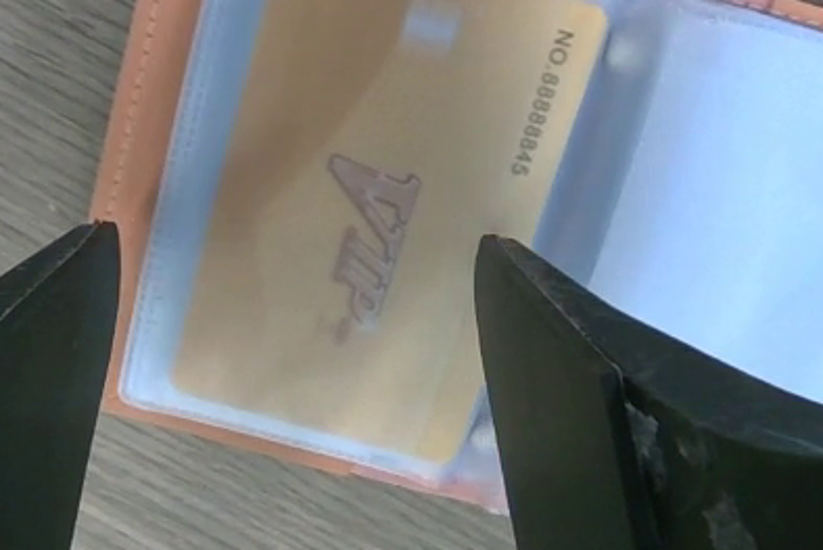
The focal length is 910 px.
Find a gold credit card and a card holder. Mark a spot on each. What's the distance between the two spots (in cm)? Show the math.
Gold credit card: pixel (420, 57), depth ~ 14.9 cm
Card holder: pixel (796, 201), depth ~ 15.0 cm
Difference across the image ~ 6.8 cm
Depth difference = 15.0 - 14.9 = 0.1 cm
Total distance = sqrt(difference across the image**2 + depth difference**2) = sqrt(6.8**2 + 0.1**2) = 6.8 cm
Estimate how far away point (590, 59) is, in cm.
14.8
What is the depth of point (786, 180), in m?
0.150
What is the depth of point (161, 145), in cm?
15.7
